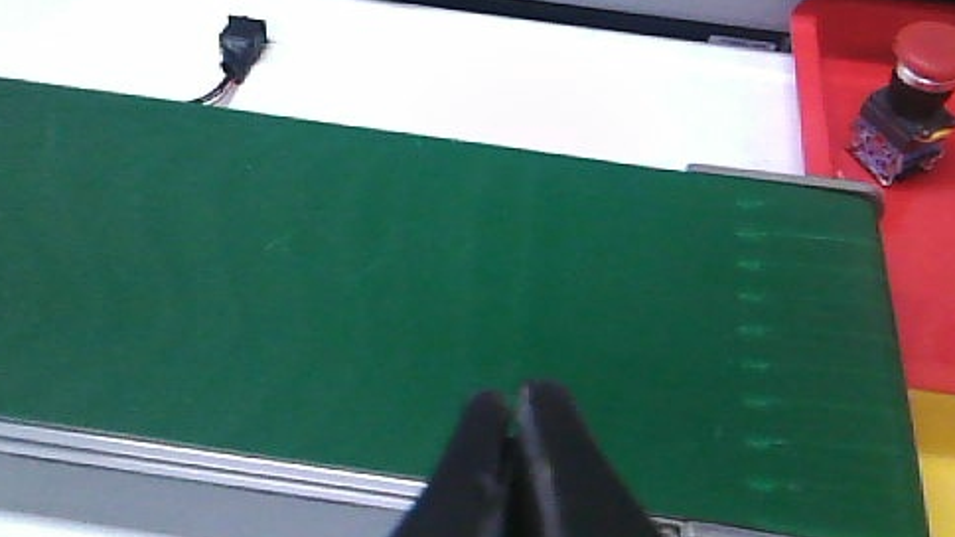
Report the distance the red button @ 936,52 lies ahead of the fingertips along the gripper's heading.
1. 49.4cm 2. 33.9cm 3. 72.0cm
2. 33.9cm
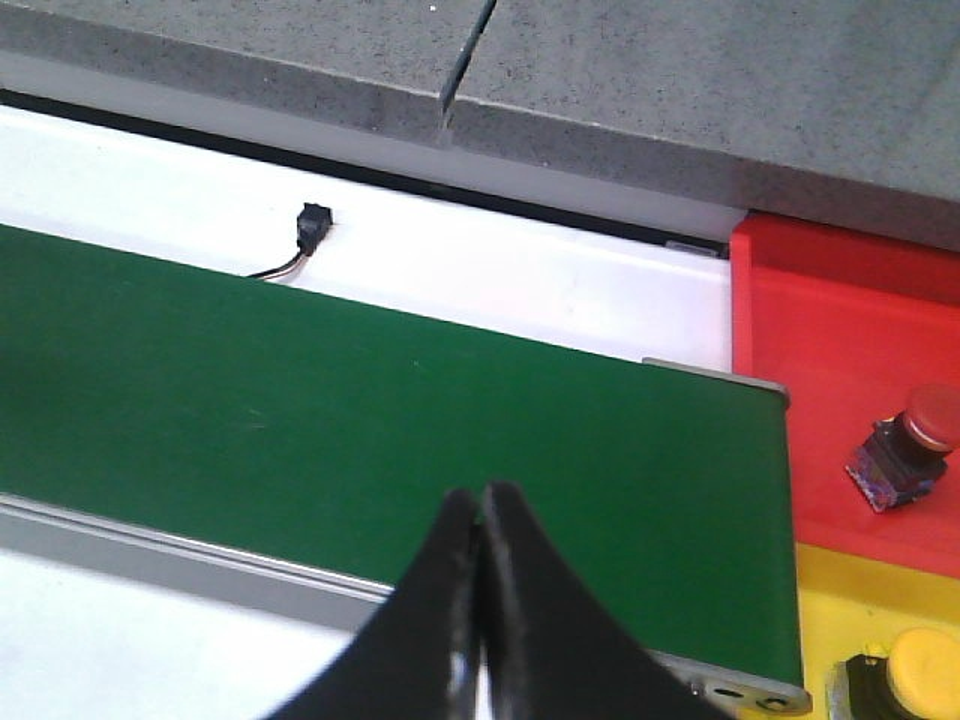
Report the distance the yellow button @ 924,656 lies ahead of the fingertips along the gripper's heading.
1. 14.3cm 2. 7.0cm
1. 14.3cm
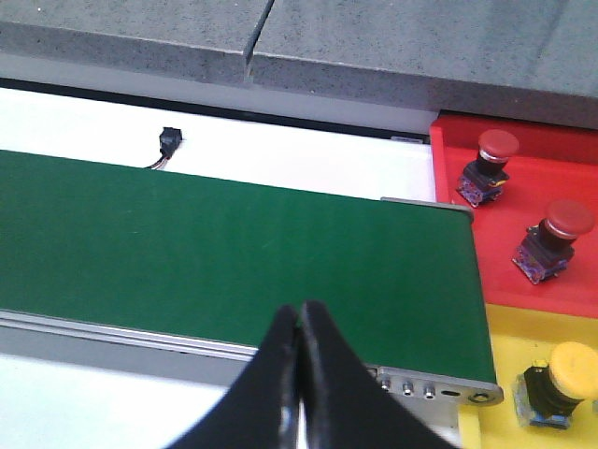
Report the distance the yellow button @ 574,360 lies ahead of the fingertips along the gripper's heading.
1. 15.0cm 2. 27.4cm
1. 15.0cm
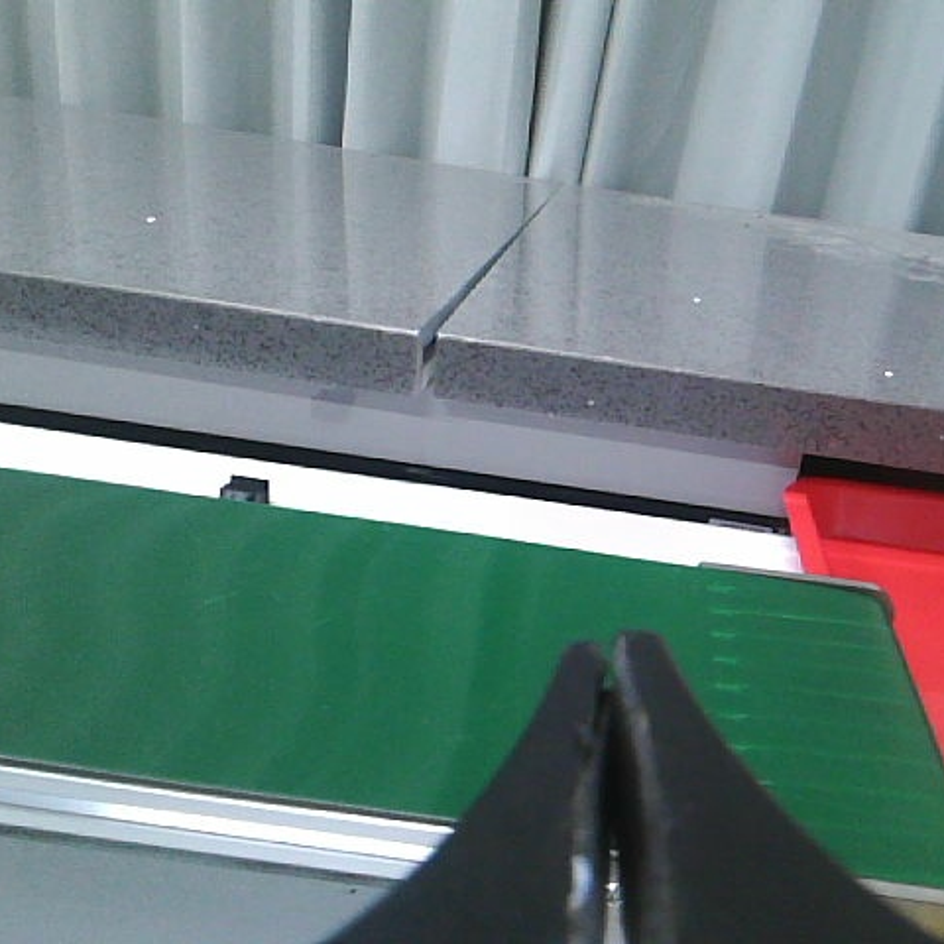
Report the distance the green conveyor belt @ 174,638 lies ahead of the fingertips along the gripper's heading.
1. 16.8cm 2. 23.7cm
1. 16.8cm
